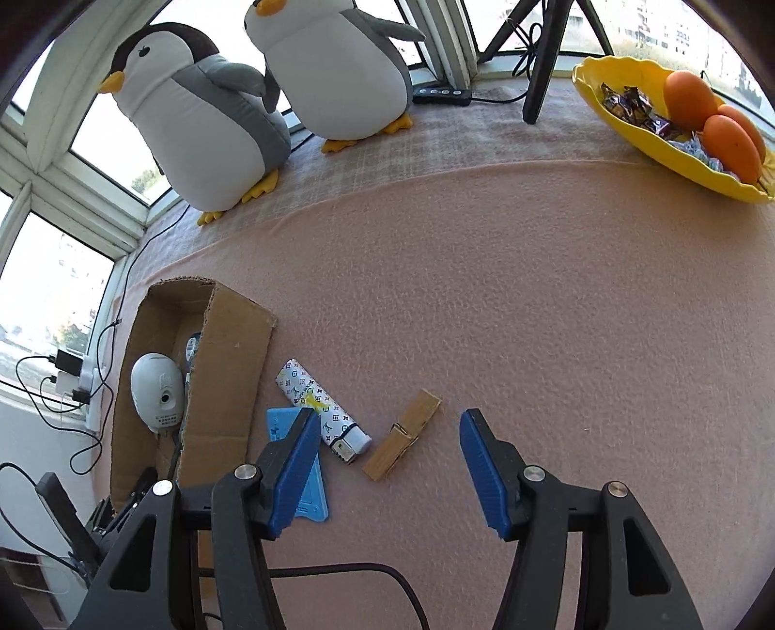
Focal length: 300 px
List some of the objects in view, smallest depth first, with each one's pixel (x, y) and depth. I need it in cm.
wooden clothespin: [403, 433]; 15.7 cm
blue plastic case: [312, 505]; 16.6 cm
white patterned lighter: [339, 432]; 17.1 cm
cardboard box: [229, 357]; 18.1 cm
black power strip: [445, 95]; 24.1 cm

